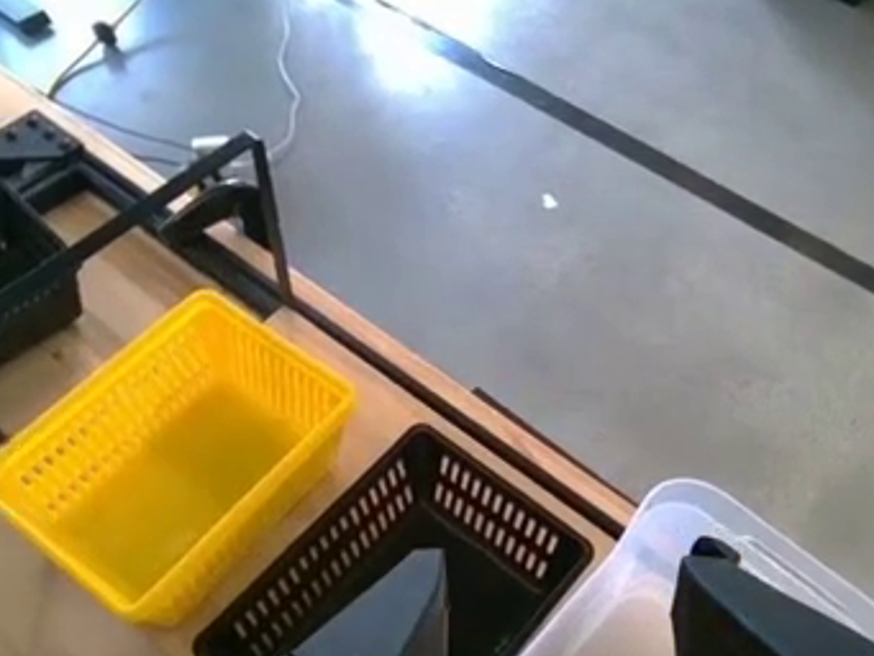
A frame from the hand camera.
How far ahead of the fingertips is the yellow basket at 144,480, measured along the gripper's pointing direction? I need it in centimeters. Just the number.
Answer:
35.7
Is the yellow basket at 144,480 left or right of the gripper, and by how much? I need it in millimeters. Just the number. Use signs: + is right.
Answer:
-214
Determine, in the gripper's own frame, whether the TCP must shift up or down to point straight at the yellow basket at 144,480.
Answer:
down
